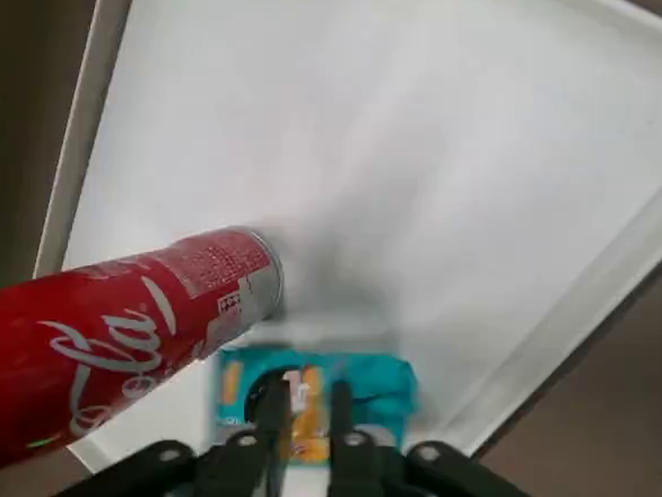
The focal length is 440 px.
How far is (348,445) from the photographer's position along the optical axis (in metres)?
0.10

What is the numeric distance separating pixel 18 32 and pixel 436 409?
1.045 feet

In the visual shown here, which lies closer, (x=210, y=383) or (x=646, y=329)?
(x=646, y=329)

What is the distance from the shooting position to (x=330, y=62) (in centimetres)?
18.9

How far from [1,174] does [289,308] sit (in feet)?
0.76

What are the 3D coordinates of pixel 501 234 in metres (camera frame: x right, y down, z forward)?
(0.069, -0.006, 0.176)

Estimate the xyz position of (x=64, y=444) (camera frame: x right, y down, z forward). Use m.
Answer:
(-0.077, 0.057, 0.126)

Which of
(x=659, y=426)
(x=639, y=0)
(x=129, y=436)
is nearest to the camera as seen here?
(x=639, y=0)

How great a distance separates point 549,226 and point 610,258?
24mm

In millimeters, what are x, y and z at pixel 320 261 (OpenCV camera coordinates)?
(-5, 6, 213)

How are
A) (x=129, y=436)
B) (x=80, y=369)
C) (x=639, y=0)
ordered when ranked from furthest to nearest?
1. (x=129, y=436)
2. (x=639, y=0)
3. (x=80, y=369)

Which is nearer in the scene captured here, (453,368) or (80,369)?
(80,369)

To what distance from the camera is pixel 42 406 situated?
0.373ft

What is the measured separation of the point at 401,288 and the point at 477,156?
66mm

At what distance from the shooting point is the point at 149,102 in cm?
23.4

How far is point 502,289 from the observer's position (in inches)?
7.09

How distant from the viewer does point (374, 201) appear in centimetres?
19.5

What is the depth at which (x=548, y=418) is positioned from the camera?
0.18 meters

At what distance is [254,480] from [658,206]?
158 millimetres

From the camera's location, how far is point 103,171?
259 mm

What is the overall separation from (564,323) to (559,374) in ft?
0.07

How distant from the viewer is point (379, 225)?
19.6cm

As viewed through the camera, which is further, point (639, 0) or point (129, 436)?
point (129, 436)
